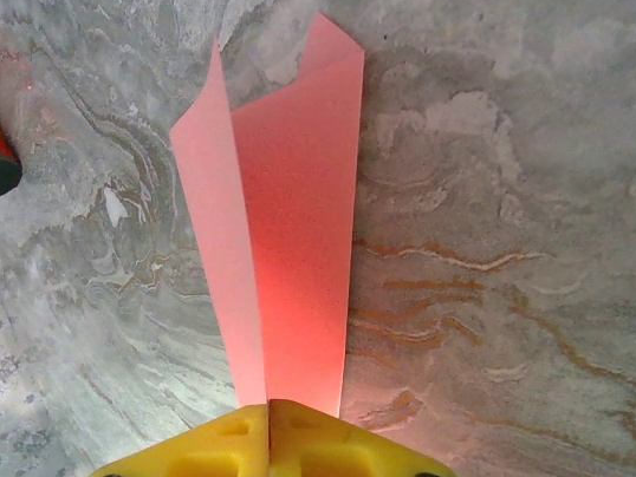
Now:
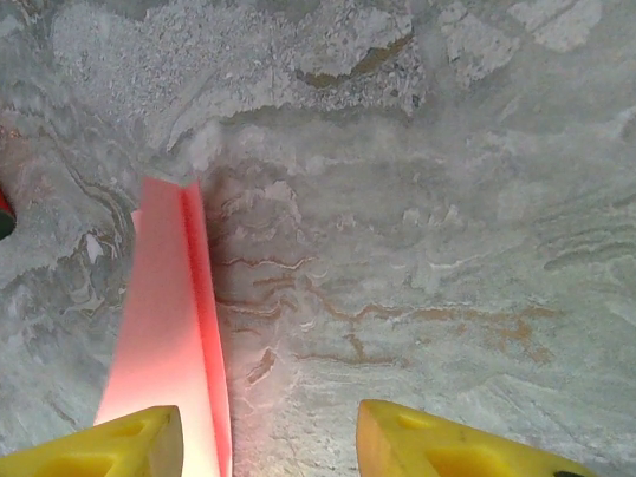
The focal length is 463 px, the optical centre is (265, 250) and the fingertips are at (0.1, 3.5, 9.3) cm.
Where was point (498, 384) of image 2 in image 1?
out of view
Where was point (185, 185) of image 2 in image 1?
[252, 108]
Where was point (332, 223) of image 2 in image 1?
[618, 185]
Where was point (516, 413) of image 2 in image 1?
out of view
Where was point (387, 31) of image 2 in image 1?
out of view
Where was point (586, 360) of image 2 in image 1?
out of view
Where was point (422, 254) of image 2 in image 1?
out of view
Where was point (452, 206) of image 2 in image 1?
out of view
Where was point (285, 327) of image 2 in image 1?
[449, 366]
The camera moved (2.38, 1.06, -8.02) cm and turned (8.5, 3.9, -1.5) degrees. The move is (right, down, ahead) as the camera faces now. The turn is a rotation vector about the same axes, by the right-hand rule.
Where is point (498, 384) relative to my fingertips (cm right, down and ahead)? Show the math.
Same point in image 1: out of view, so can't triangulate
Depth ≈ 12.0 cm
Right of the camera = (x - centre x) * depth / focal length = (498 - 265) * 12.0 / 463 = 6.0 cm
Down from the camera = (y - centre y) * depth / focal length = (384 - 250) * 12.0 / 463 = 3.5 cm
From the fingertips = (right, down, depth) - fingertips = (6.0, 3.5, 12.0) - (0.1, 3.5, 9.3) = (5.9, 0.0, 2.7) cm
Is that point where the fingertips would close? no
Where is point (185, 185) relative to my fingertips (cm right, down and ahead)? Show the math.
Same point in image 1: (252, 108)
Lens distortion: small
With the camera's turn undone = (252, 108) rotated by (-8.5, -3.9, 1.5) degrees = (224, 179)
Disparity in x = 224 - 185 = 39 px
Pixels from centre = 224 - 265 = -41 px
Depth = (focal length * move right - pixels from centre * move ahead) / disparity = (463 * 2.38 - (-41) * (-8.02)) / 39 = (1101.94 - 328.82) / 39 = 773.12 / 39 = 19.8 cm
Right of the camera = (x - centre x) * depth / focal length = (185 - 265) * 19.8 / 463 = -3.4 cm
Down from the camera = (y - centre y) * depth / focal length = (185 - 250) * 19.8 / 463 = -2.8 cm
From the fingertips = (right, down, depth) - fingertips = (-3.4, -2.8, 19.8) - (0.1, 3.5, 9.3) = (-3.5, -6.3, 10.5) cm
Is that point where the fingertips would close? no
